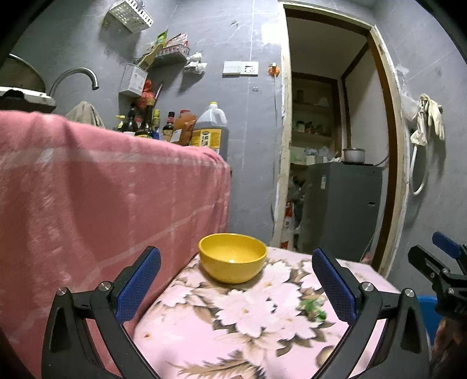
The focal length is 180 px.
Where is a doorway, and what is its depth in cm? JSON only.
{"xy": [355, 99], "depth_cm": 135.5}
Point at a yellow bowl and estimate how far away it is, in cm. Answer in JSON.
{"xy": [242, 263], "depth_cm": 28.7}
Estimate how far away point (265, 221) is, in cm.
78.2
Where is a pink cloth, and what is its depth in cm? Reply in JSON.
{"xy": [86, 195], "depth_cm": 10.8}
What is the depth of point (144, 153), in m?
0.183
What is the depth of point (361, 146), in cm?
137.2
